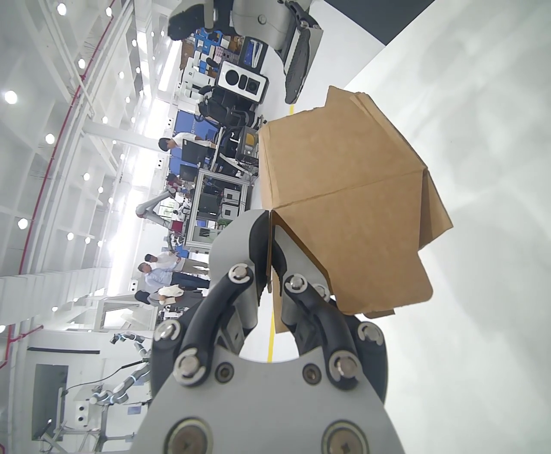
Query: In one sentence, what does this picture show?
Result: A grey and black robotic gripper is holding a folded piece of brown cardboard in a bright, busy indoor workspace with people and equipment in the background.
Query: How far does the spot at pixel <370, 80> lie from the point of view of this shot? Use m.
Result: ~0.50 meters
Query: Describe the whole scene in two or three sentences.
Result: A robotic gripper reaches in from the bottom of the picture and holds a brown cardboard piece with folded flaps over a pale, smooth surface. Part of another robotic device shows at the top. To the left, appearing sideways, is a large bright indoor space with ceiling lights, equipment and several people.
